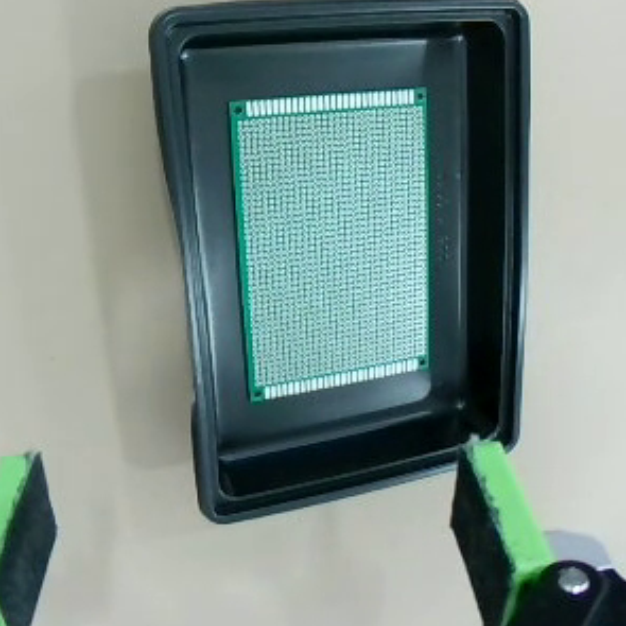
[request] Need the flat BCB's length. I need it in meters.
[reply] 0.120
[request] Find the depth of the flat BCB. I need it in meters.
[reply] 0.296
